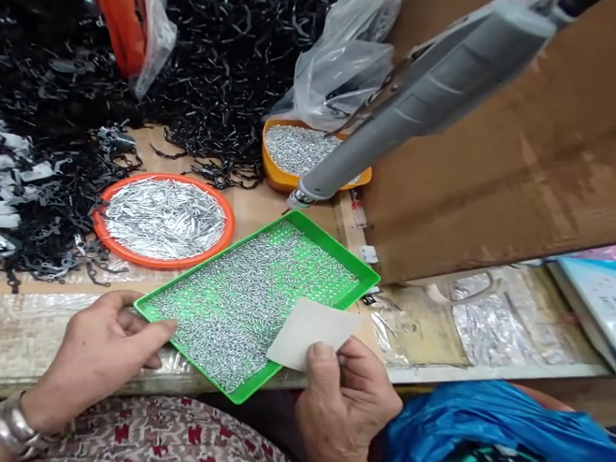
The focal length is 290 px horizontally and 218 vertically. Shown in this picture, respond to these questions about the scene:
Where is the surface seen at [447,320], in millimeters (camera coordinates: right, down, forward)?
(180, 164, 472)

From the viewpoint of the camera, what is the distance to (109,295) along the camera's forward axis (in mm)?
209

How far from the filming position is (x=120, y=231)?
0.899 ft

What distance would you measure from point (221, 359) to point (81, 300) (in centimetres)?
16.1

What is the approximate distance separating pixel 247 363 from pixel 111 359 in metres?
0.14

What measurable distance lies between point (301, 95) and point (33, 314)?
0.42 m

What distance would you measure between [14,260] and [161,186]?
0.19m

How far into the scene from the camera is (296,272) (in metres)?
0.36

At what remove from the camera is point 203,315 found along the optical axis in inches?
10.65

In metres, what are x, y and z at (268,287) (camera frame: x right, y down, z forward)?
(-0.041, 0.084, 0.327)

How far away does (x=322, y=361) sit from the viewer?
236mm

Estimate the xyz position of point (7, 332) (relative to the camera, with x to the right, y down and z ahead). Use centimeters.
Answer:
(-26.3, 12.0, 18.1)

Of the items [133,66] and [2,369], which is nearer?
[2,369]

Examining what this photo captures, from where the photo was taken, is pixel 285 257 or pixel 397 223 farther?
pixel 397 223

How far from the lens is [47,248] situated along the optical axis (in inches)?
8.76

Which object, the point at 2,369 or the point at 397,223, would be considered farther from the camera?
the point at 397,223

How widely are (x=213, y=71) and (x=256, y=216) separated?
0.26 metres

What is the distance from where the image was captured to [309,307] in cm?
25.8

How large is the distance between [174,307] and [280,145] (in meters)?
0.30

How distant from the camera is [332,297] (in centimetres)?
36.9

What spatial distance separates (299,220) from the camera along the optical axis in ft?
1.30
